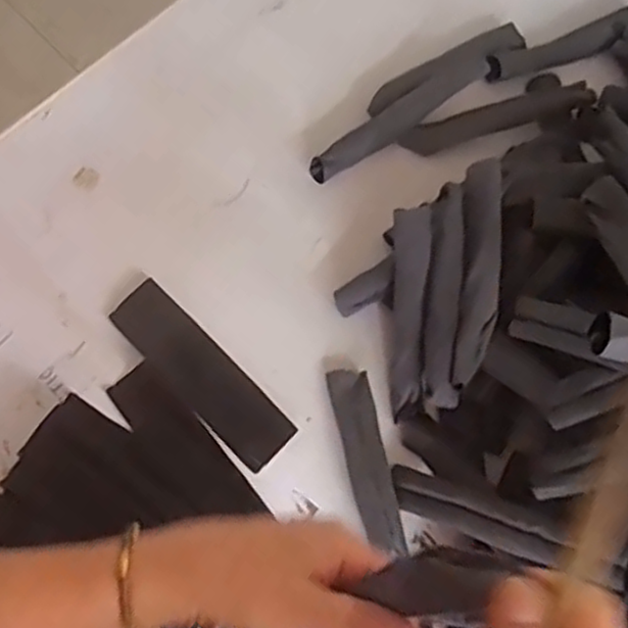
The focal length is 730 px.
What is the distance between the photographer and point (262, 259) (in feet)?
2.214

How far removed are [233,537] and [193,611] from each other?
42mm

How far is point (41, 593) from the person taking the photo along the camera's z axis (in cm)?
37.1

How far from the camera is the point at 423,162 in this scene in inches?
28.28

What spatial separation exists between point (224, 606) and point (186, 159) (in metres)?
0.428

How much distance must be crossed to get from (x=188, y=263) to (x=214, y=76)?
0.195 m

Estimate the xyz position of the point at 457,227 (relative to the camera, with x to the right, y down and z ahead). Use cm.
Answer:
(11.9, -7.3, 62.0)

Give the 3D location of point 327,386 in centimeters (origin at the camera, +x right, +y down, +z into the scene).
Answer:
(1.1, 6.3, 66.3)

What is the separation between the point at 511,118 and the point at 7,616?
60.3 cm

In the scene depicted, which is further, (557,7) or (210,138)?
(557,7)

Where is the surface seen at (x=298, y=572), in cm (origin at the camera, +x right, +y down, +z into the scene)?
(-0.8, 12.9, 38.3)

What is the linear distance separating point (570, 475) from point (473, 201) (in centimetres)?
22.4

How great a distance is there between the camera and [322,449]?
647 mm

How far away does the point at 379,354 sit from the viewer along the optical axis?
67.0 centimetres

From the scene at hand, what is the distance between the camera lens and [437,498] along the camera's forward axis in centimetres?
61.4

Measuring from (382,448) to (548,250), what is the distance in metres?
0.220

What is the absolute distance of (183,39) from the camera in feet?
2.307

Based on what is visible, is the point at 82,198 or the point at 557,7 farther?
the point at 557,7

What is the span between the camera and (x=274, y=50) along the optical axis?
0.726m

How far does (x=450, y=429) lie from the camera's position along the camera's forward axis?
0.659 metres

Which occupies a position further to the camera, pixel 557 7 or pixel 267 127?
pixel 557 7
